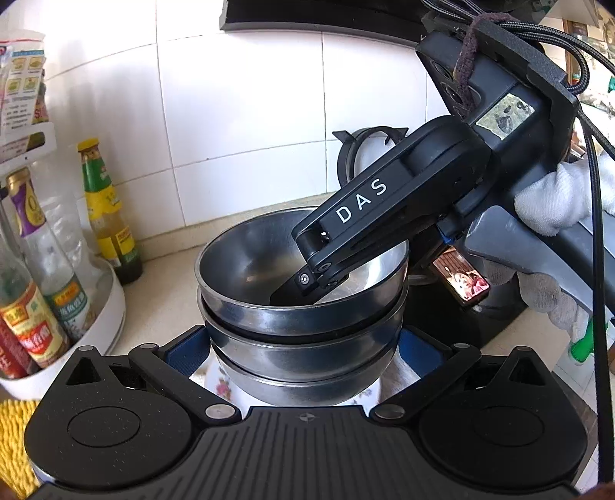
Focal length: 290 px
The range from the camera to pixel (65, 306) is 26.5 centimeters.
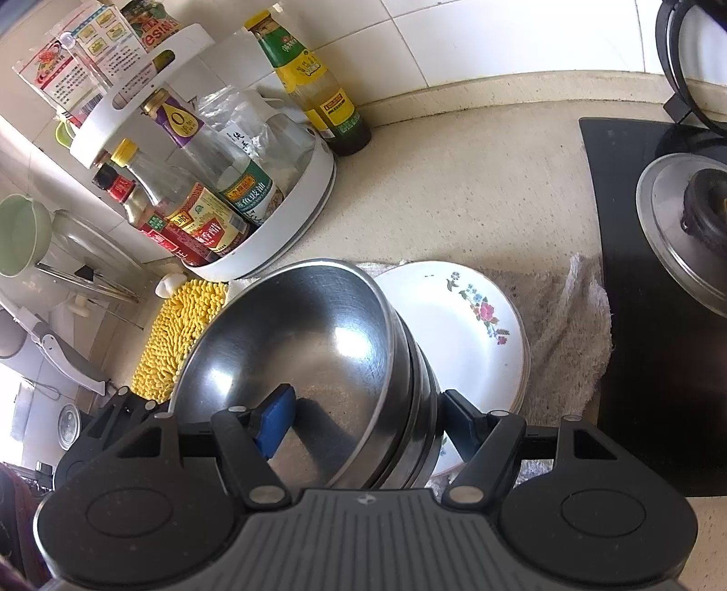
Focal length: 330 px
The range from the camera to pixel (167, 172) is 32.5 centimeters.
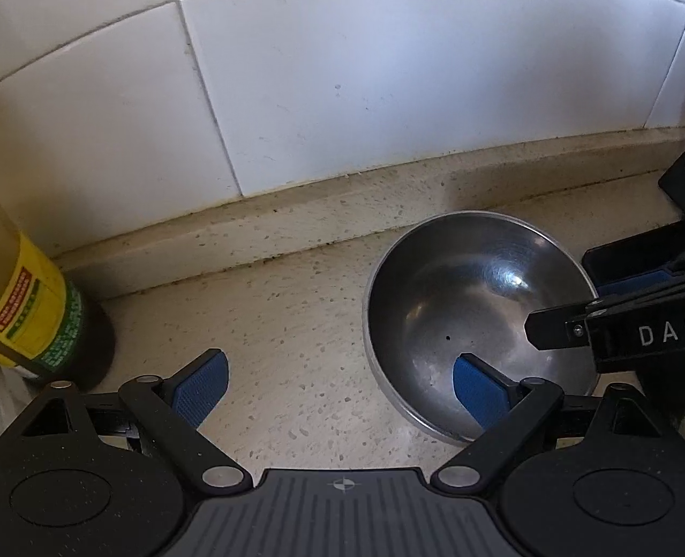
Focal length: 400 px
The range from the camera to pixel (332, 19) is 14.7 centimeters.
